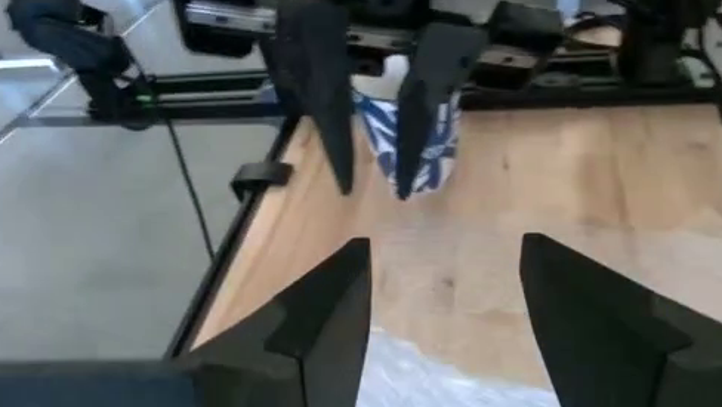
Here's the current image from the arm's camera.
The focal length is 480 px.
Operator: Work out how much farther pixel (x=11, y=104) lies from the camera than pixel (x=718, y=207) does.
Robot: 231.4 cm
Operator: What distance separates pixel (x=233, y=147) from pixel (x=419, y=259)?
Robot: 27.4 cm
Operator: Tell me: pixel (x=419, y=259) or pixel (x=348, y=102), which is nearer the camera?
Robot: pixel (x=348, y=102)
